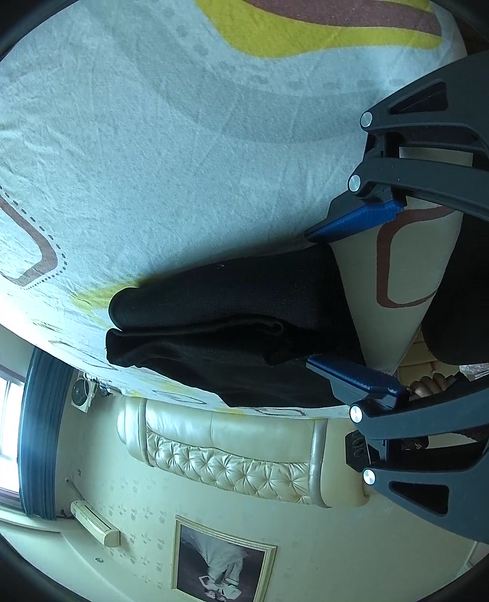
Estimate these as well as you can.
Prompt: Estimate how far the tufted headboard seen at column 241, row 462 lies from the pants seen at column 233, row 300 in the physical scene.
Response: 135.5 cm

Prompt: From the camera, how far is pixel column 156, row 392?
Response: 104.9 cm

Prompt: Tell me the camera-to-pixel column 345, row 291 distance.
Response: 15.0 cm

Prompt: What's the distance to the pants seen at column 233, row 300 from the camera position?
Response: 10.9 cm

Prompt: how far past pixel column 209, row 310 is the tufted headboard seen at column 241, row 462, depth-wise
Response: 96.4 cm

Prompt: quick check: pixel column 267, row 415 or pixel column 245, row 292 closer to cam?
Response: pixel column 245, row 292

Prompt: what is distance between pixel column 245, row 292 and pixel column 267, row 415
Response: 117.7 cm

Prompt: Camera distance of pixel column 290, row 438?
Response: 101.5 cm

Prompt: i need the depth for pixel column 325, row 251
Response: 10.2 cm

